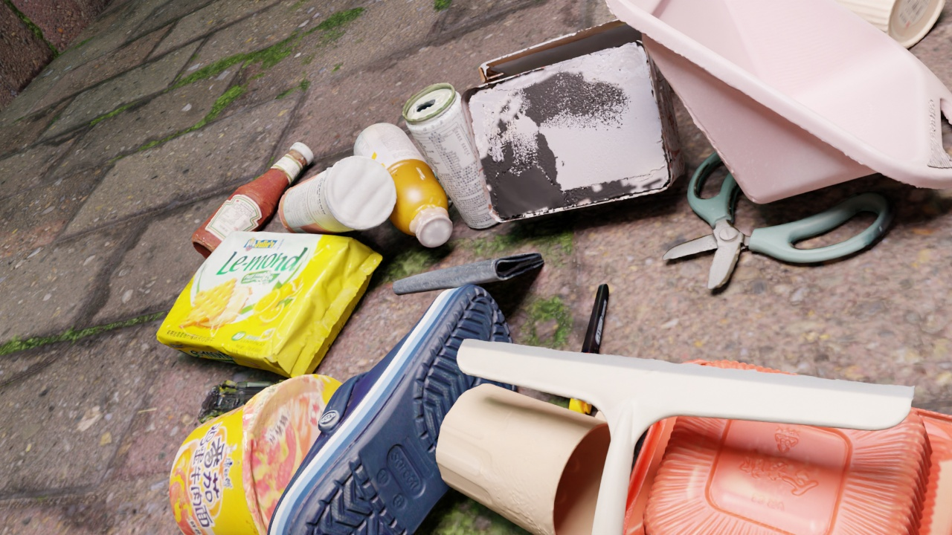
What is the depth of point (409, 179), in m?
0.701
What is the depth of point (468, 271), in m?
0.596
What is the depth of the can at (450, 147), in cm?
67.9
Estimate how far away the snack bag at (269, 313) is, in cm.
73.6
